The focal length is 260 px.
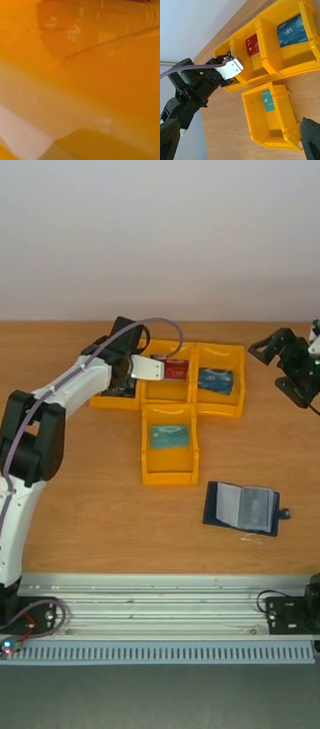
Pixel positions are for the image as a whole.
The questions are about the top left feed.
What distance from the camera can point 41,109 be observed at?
3.8 centimetres

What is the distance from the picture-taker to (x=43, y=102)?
37mm

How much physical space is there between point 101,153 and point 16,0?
0.227 ft

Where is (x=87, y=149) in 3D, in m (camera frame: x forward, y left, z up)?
(0.034, -0.001, -0.009)

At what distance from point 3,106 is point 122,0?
0.061 metres

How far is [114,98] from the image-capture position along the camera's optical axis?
34mm

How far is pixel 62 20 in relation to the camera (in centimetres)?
6.5

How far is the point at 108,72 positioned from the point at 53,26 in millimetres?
25

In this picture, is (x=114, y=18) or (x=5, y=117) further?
(x=114, y=18)

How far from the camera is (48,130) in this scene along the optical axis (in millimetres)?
39

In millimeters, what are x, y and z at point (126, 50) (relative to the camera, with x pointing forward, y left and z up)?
(49, -9, 6)

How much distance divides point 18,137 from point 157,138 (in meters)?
0.027

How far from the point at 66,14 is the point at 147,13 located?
2.3cm

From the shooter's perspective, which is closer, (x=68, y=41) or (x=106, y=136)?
(x=106, y=136)

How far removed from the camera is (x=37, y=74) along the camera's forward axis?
3.8 cm

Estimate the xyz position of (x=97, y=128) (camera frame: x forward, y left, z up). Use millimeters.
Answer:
(32, -2, -6)

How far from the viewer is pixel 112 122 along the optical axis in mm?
31

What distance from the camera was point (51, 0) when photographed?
8.8 centimetres

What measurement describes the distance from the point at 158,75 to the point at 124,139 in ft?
0.047

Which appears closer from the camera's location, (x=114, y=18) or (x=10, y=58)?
(x=10, y=58)

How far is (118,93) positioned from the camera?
35 millimetres
